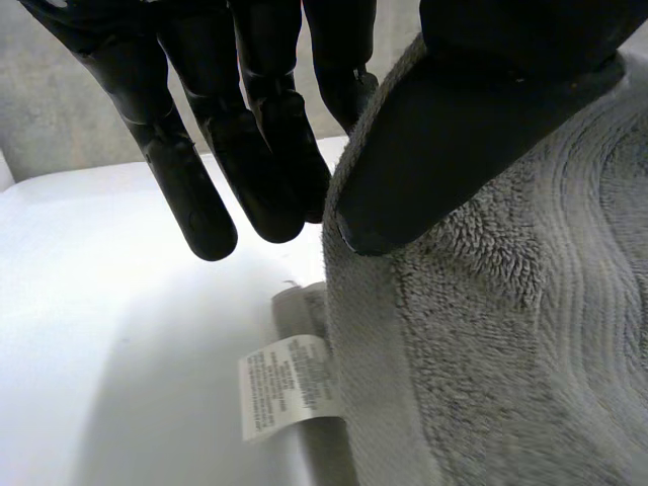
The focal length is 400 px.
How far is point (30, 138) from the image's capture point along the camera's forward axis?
548 mm

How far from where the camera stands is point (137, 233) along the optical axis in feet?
1.171

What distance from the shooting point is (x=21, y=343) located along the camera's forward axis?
8.86 inches

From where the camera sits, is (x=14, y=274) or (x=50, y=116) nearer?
(x=14, y=274)

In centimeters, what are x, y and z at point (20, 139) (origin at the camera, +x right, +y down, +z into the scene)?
(-42.1, -14.9, 54.5)

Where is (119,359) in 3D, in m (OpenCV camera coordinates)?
(-0.107, 0.059, 0.206)

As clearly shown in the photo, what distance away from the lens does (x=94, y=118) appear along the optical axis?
1.828 ft

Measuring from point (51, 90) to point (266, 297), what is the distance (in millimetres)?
499

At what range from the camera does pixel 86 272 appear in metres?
0.298

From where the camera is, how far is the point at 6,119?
1.745ft

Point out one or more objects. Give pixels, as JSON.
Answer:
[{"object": "white label", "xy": [284, 384]}]

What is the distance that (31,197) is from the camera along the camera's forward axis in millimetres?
475

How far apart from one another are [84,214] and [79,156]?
21.5cm

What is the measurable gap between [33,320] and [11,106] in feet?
1.431

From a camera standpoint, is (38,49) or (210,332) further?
(38,49)

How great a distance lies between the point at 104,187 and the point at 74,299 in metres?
0.272

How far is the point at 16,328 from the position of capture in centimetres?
23.9
